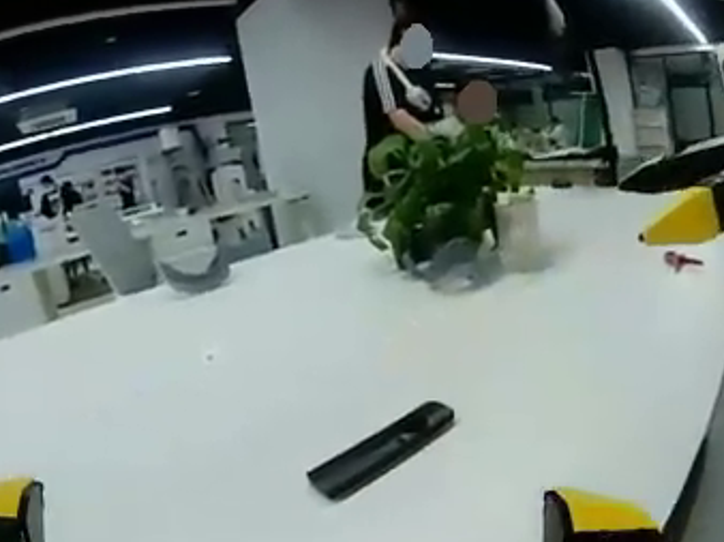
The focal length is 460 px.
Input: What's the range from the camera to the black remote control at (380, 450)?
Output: 14.7 inches
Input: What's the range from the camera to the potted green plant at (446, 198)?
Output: 33.4 inches
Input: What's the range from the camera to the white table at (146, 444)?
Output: 17.0 inches
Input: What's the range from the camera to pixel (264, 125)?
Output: 145.8 inches
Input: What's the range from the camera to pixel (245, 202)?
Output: 132.1 inches
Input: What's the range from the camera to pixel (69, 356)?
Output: 27.9 inches
